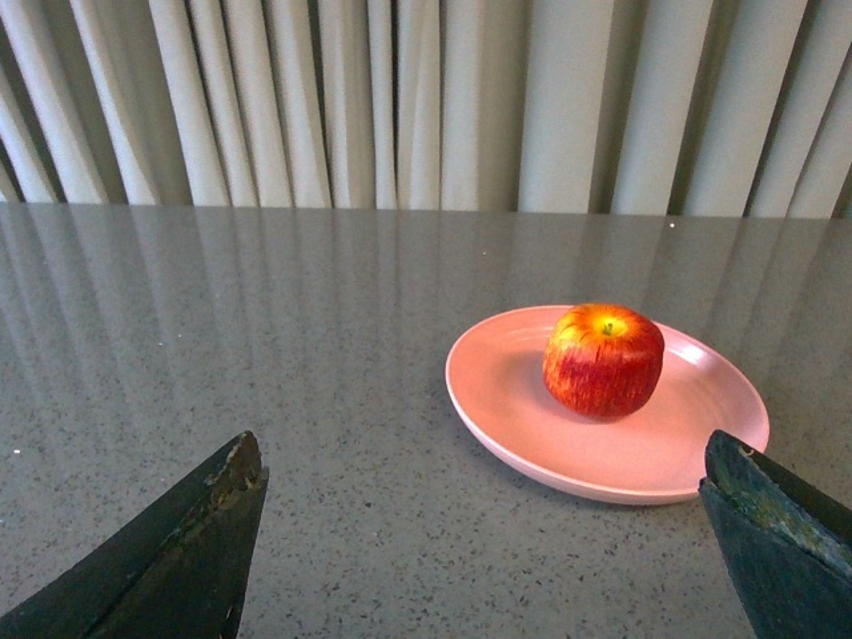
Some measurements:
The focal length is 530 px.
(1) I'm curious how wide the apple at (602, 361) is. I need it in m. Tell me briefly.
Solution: 0.068 m or so.
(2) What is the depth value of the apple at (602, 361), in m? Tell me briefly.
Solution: Close to 0.301 m.
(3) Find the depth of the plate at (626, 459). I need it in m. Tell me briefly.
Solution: That's 0.310 m.
